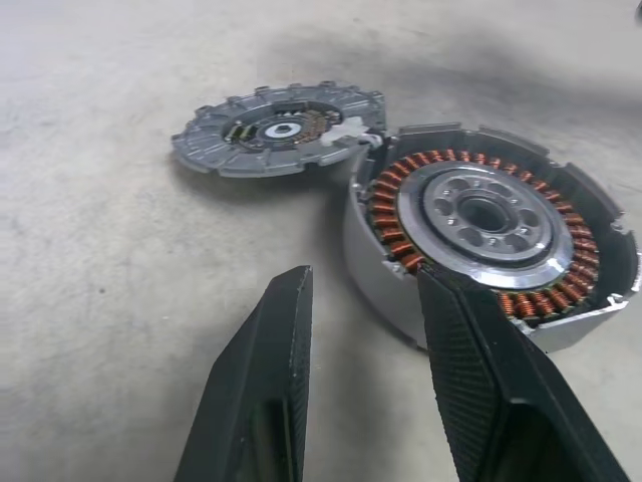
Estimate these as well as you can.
[INFO] real distance the spot at pixel <230, 168> to the spot at pixel <616, 288> (centimeters): 12.1
[INFO] real distance the spot at pixel <403, 248> to the spot at pixel <369, 398> (centimeters): 4.3
[INFO] real distance the spot at pixel <265, 239> to the spot at pixel <355, 139> (centimeters): 4.7
[INFO] more remote of the spot at pixel <230, 168> and the spot at pixel <369, 398>: spot at pixel <230, 168>
[INFO] front-most of the spot at pixel <427, 129>, the spot at pixel <403, 248>: spot at pixel <403, 248>
[INFO] farther object (the spot at pixel <616, 288> | the spot at pixel <265, 239>): spot at pixel <265, 239>
[INFO] the spot at pixel <355, 139> depth estimate (centimeters): 13.8
